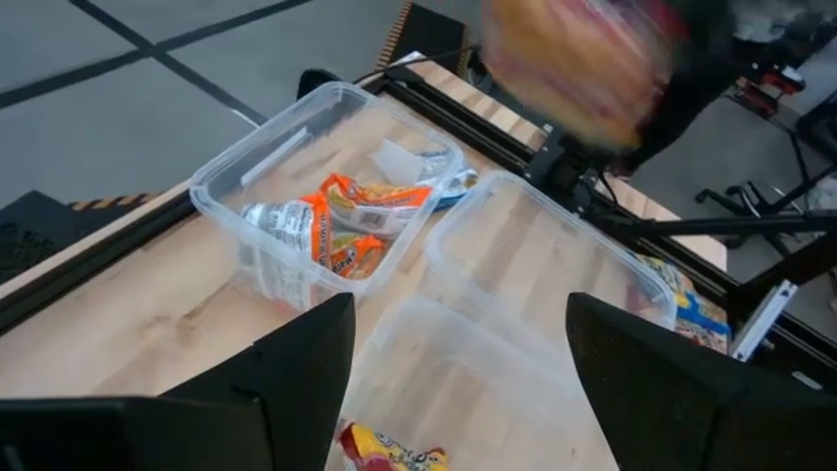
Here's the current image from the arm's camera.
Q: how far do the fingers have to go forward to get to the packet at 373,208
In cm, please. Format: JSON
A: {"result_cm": 36.2}
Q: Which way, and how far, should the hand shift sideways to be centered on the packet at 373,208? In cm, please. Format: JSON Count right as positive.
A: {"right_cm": -6.7}
